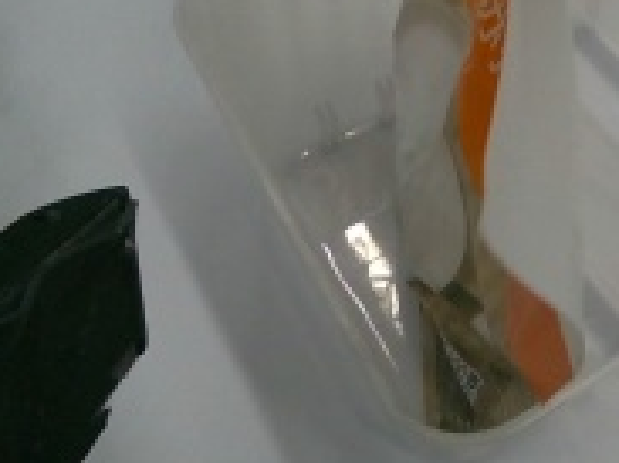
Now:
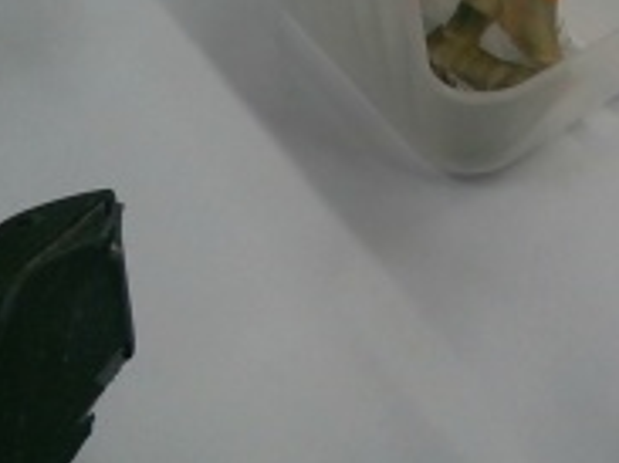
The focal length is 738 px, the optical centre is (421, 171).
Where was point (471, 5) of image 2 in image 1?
[464, 287]
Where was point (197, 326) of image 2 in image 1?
out of view
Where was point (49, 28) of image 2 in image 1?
[25, 197]
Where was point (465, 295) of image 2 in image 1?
out of view
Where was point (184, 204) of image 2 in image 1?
[138, 450]
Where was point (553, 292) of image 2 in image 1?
out of view
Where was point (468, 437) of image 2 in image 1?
out of view
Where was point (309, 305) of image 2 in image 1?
out of view
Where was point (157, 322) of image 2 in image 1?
out of view
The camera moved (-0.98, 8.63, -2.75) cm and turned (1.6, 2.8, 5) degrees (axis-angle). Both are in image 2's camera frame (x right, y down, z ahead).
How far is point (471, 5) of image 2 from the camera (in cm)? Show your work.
In image 1: (464, 287)
Lens distortion: small
With the camera's turn undone = (464, 287) rotated by (-1.6, -2.8, -5) degrees = (439, 305)
Disparity in y = 305 − 5 = 300 px
Pixels from centre = 305 − 171 = 134 px
Depth = (focal length × move down − pixels from centre × move ahead) ÷ disparity = (738 × 8.63 − 134 × (-2.75)) ÷ 300 = (6368.94 − (-368.5)) ÷ 300 = 6737.44 ÷ 300 = 22.5 cm
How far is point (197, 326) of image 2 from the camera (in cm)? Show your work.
In image 1: out of view, so can't triangulate
Depth by eye ≈ 21.4 cm
